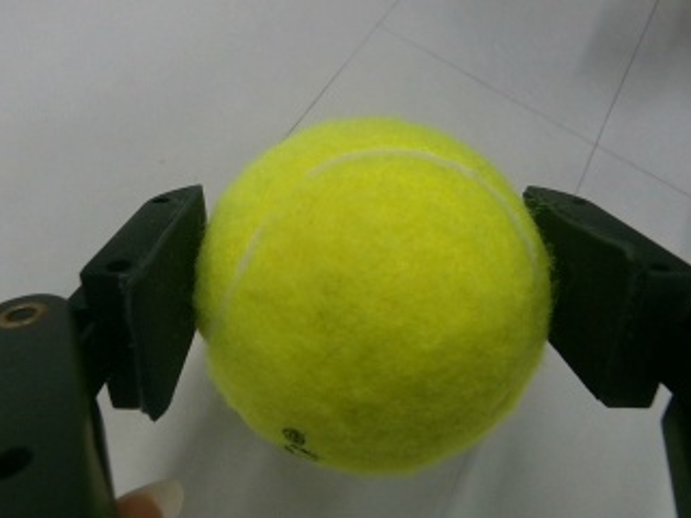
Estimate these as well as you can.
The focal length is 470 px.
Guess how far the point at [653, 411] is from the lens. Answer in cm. Depth: 13.5 cm.
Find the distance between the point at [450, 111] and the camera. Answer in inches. Estimated at 6.6 in.
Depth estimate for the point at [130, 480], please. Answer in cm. It's roughly 10.6 cm from the lens.
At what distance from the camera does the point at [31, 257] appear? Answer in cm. Its depth is about 12.2 cm.
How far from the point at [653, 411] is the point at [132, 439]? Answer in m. That's roughly 0.141 m.
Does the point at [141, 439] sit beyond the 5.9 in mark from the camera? no
